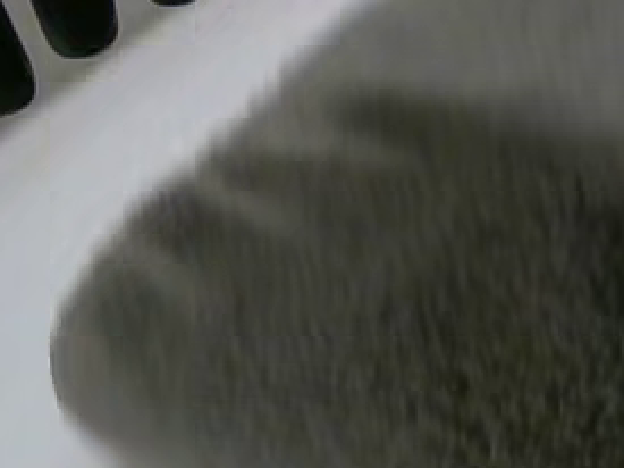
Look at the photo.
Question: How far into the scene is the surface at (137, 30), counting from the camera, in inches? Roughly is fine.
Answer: 28

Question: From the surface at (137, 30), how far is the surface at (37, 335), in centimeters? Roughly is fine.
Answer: 43

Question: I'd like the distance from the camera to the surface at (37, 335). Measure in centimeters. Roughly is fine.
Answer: 33

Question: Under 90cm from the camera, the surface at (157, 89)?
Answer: Yep

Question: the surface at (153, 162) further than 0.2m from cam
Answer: Yep

